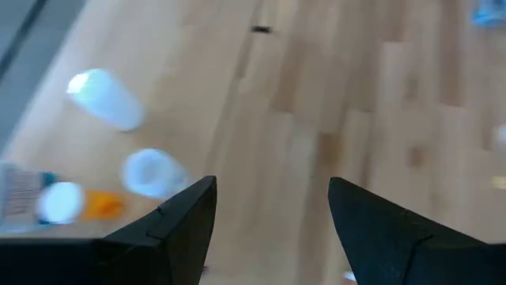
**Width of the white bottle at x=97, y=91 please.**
3.2 cm.

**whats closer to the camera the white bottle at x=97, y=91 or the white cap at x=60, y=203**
The white cap.

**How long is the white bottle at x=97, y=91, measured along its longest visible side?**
6.6 cm.

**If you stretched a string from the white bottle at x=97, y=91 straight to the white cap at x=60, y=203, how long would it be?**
8.4 cm.

